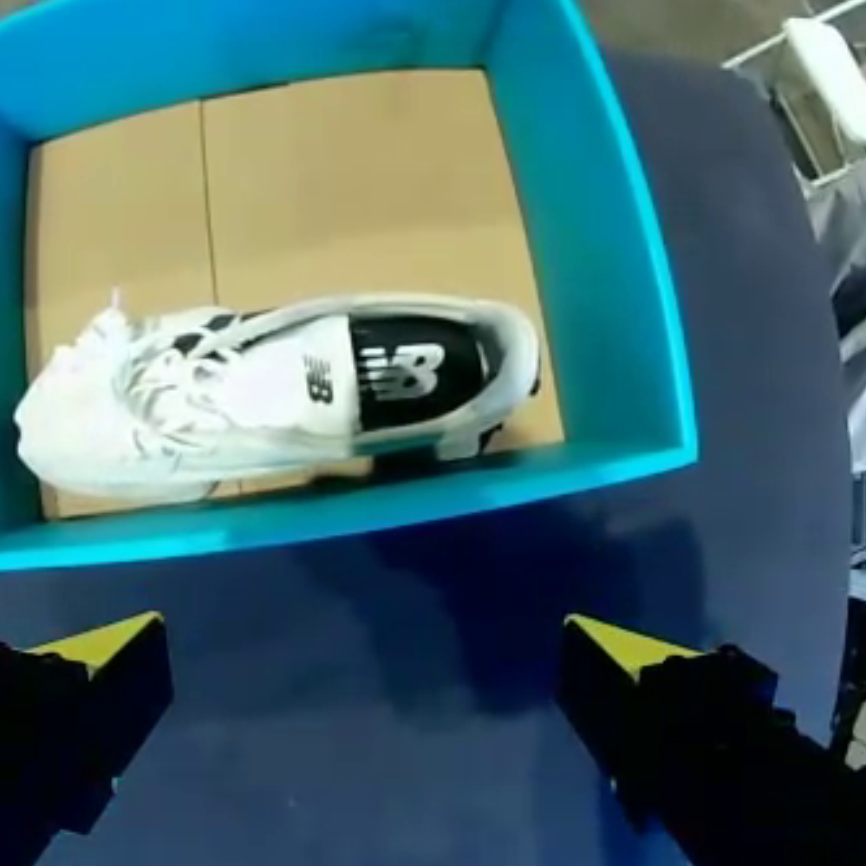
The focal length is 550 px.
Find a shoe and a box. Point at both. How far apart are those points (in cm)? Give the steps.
Shoe: pixel (178, 404), depth ~ 24.6 cm
Box: pixel (297, 9), depth ~ 26.0 cm
Gap across the image ~ 24.7 cm
Depth gap = 26.0 - 24.6 = 1.4 cm
Total distance = sqrt(gap across the image**2 + depth gap**2) = sqrt(24.7**2 + 1.4**2) = 24.7 cm
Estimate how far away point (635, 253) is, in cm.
22.4
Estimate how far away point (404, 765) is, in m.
0.34
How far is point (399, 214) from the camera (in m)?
0.34
